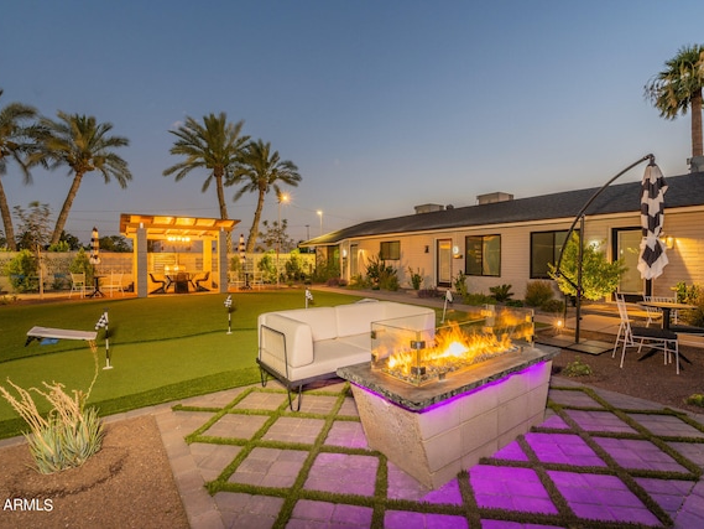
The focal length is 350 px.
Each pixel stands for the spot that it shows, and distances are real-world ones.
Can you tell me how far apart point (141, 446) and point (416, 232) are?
15016mm

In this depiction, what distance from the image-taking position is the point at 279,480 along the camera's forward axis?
2796 millimetres

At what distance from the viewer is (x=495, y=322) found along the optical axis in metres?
3.82

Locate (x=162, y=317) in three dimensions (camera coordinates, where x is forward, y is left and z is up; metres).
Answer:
(10.85, 5.84, -1.65)

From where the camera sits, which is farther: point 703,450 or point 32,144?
point 32,144

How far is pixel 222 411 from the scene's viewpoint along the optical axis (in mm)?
4148

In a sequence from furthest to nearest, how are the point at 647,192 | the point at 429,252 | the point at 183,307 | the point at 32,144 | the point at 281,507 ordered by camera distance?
the point at 32,144, the point at 429,252, the point at 183,307, the point at 647,192, the point at 281,507

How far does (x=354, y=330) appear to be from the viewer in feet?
18.9

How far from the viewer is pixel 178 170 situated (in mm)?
22740

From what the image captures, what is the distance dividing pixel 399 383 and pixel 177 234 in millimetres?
19391

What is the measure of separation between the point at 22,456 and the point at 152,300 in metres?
12.8

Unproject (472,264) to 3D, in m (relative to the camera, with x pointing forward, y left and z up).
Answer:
(15.75, -5.53, -0.01)

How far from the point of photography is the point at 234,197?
998 inches

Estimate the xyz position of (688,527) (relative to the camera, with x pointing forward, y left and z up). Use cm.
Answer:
(224, -223, -174)

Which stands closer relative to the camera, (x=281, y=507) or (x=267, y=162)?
(x=281, y=507)

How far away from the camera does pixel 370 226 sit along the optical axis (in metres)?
25.4

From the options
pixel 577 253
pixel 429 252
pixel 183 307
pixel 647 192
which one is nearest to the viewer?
pixel 647 192

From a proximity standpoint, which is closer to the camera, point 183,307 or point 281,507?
point 281,507

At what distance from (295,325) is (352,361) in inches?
36.8

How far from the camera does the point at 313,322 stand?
17.6 ft

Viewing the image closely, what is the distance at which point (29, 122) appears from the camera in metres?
21.0

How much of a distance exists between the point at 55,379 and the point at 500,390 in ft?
21.1

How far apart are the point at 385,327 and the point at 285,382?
5.65 ft
